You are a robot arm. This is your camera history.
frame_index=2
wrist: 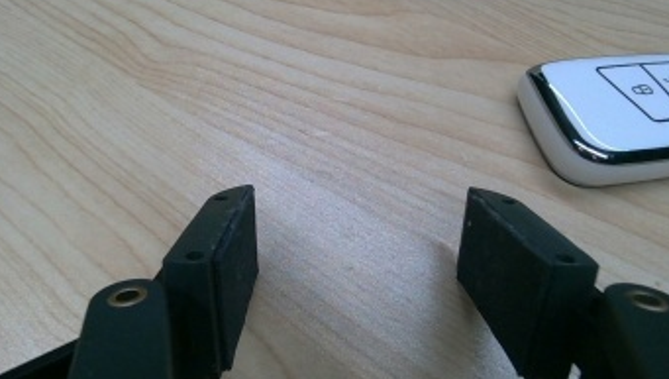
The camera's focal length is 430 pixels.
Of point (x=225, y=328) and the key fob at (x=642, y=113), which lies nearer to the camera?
Of point (x=225, y=328) and the key fob at (x=642, y=113), the camera is closer to point (x=225, y=328).
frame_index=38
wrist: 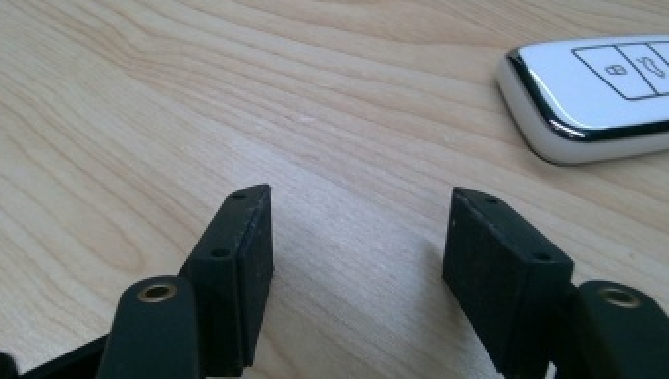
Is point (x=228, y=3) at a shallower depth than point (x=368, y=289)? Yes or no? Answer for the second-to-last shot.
no
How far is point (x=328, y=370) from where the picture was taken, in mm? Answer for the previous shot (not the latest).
The estimated depth of point (x=328, y=370) from the camera is 95 millimeters.
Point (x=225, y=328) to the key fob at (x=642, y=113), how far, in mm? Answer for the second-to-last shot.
The segment joining point (x=225, y=328) and the key fob at (x=642, y=113) has a length of 119 millimeters.
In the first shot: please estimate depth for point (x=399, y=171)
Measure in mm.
From the lens, point (x=399, y=171) is about 124 millimeters away.
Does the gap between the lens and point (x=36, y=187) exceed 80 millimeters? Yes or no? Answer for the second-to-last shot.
yes
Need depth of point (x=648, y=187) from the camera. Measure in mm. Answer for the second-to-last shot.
From where the picture was taken, point (x=648, y=187) is about 123 millimeters away.
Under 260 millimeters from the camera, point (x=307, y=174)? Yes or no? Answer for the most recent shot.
yes
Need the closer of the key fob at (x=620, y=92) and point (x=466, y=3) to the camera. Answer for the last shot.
Between the key fob at (x=620, y=92) and point (x=466, y=3), the one more in the foreground is the key fob at (x=620, y=92).
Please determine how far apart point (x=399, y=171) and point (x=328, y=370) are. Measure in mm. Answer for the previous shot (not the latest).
The Euclidean distance from point (x=399, y=171) to point (x=328, y=370) measures 58 millimeters.
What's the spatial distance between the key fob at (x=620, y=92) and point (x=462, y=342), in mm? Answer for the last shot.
Between the key fob at (x=620, y=92) and point (x=462, y=342), the distance is 81 millimeters.
